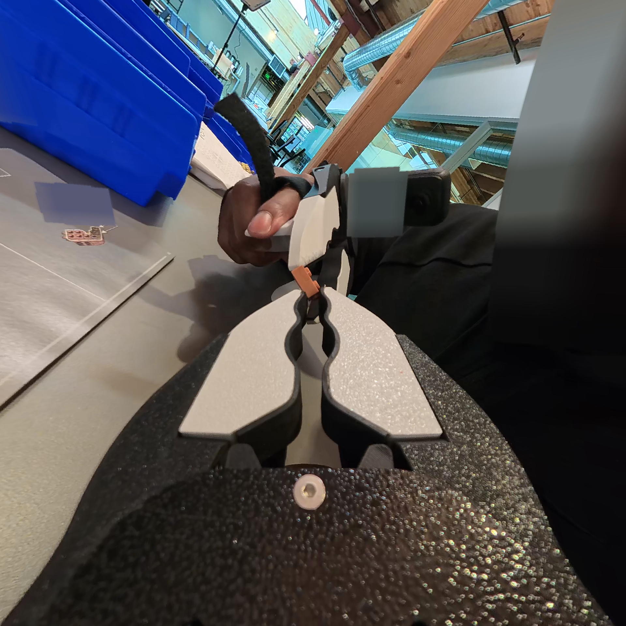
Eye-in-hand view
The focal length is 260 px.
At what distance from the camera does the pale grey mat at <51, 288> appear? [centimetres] 14.6
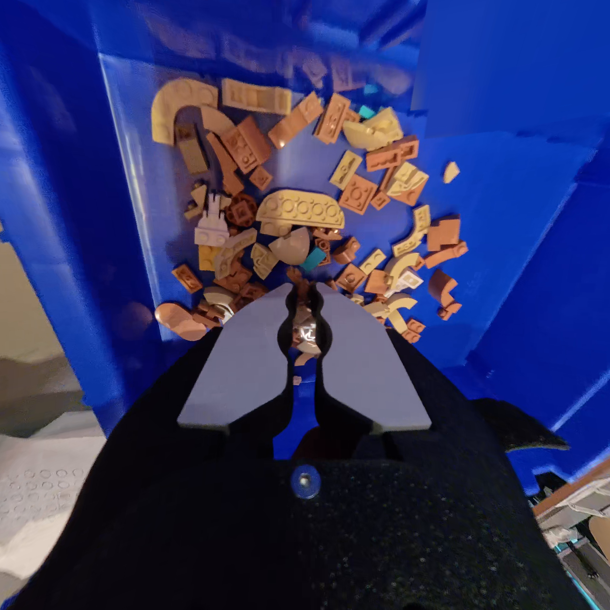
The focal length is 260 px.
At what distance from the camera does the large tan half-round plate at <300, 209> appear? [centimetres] 13.4
